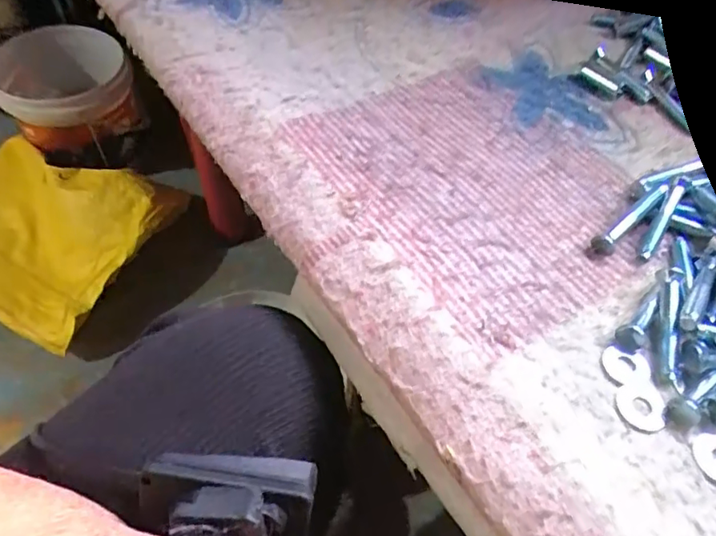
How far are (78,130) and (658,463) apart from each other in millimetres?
855

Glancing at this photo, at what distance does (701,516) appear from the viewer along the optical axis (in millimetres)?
214

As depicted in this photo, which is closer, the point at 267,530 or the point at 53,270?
the point at 267,530

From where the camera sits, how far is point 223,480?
22.2cm

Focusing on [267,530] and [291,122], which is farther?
[291,122]

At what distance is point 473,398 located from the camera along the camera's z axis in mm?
238

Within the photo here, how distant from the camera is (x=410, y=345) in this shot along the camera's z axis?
0.251 m

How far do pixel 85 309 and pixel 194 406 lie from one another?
22.34 inches

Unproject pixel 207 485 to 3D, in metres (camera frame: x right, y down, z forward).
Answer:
(-0.061, 0.087, 0.218)

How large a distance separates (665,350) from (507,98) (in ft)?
0.702

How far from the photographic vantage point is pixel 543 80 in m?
0.376

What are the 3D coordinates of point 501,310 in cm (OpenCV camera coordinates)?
(7.0, 2.1, 26.6)

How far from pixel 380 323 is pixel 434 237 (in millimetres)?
61

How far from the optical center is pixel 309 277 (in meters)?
0.279

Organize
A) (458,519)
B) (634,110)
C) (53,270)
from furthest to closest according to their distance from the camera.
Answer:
(53,270) > (634,110) > (458,519)

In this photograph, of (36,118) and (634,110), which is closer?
(634,110)

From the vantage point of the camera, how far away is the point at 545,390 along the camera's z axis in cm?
24.2

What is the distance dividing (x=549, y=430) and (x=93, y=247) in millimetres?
708

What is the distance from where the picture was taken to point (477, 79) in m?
0.376

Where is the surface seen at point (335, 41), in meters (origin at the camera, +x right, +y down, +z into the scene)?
(-0.016, -0.157, 0.374)

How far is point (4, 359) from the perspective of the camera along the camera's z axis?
2.608 feet

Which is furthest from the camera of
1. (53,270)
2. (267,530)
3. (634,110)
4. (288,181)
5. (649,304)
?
(53,270)

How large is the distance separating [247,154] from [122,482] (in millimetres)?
184
